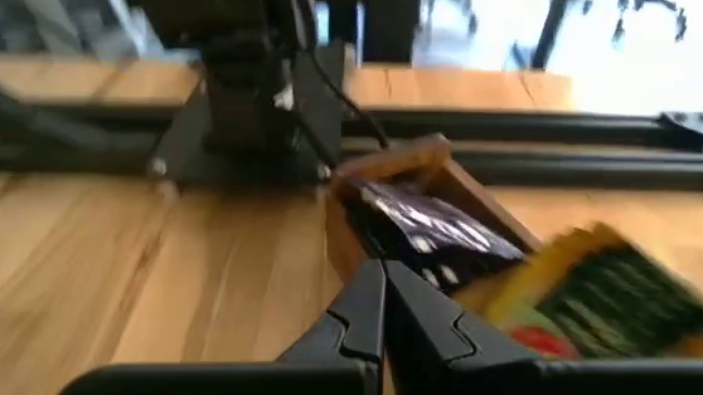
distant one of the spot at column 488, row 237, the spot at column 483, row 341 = spot at column 488, row 237
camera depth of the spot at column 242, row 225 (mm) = 256
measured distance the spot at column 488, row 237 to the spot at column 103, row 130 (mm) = 296
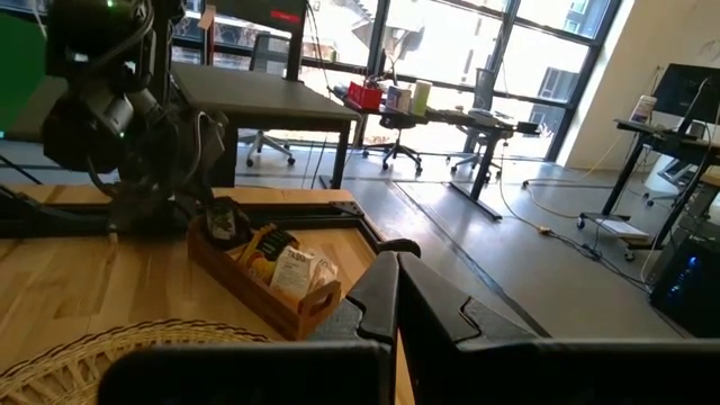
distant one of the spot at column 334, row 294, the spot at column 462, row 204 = spot at column 462, row 204
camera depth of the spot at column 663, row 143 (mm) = 2596
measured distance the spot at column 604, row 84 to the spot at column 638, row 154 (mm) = 2150
